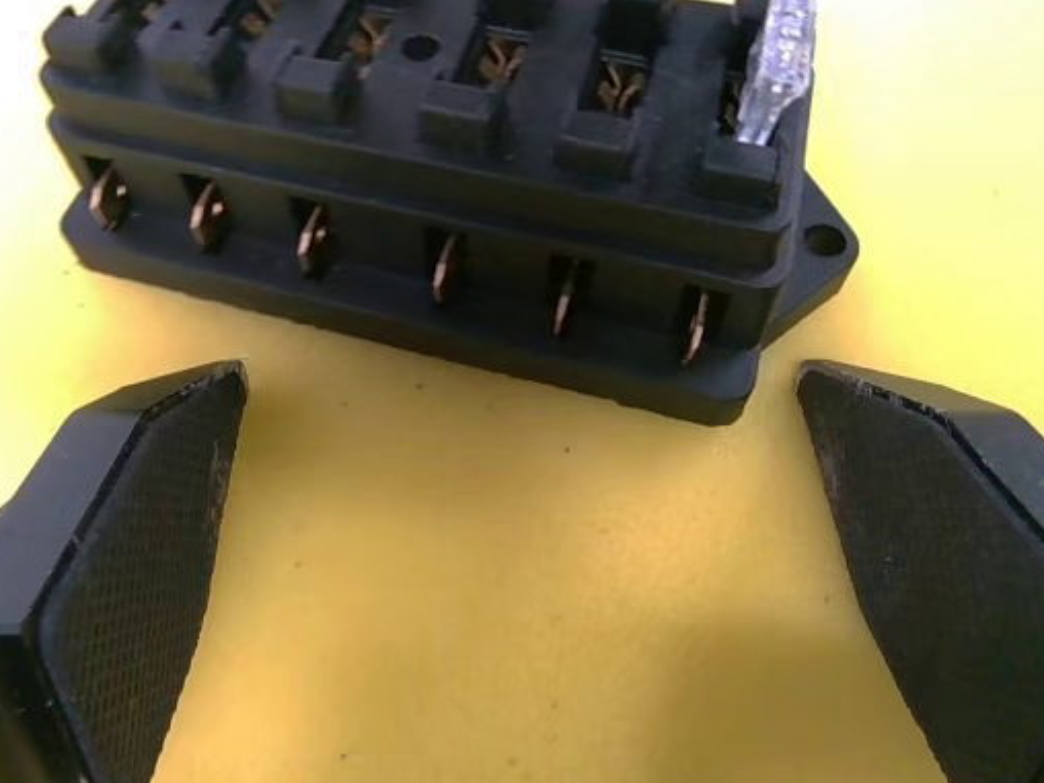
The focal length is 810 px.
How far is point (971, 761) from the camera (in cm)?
6.8
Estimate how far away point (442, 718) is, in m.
0.086
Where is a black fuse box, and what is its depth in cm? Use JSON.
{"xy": [490, 171], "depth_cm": 8.4}
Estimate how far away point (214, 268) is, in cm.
10.5
